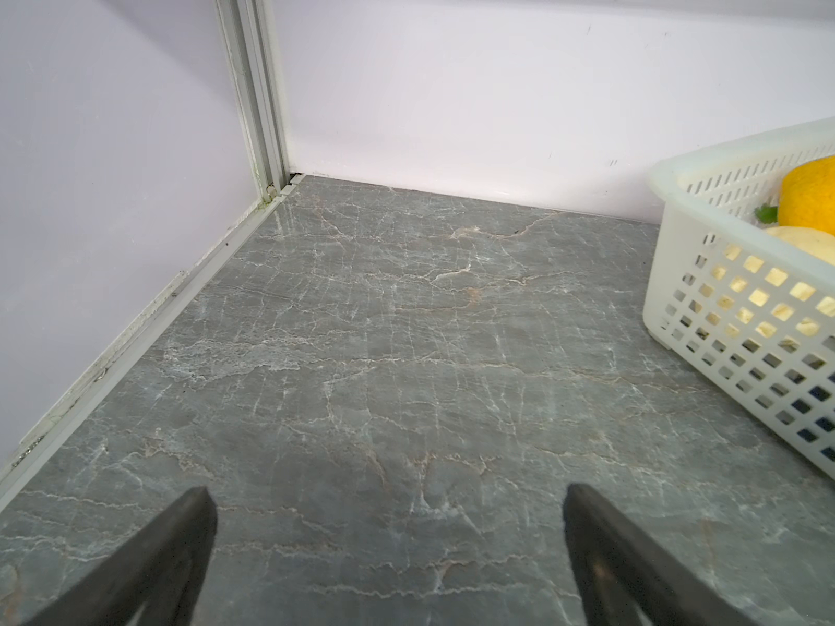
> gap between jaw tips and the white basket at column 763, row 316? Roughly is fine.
~9 inches.
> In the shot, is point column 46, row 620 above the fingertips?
No.
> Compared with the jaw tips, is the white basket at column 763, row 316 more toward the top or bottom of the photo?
Top.
